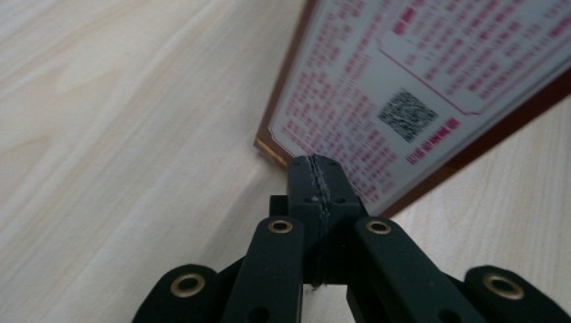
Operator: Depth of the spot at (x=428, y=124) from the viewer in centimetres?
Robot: 7.1 centimeters
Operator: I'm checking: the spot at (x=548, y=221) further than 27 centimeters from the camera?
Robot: no
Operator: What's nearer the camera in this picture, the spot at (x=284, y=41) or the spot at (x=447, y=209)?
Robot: the spot at (x=447, y=209)
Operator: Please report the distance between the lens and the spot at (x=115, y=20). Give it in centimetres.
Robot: 14.8 centimeters
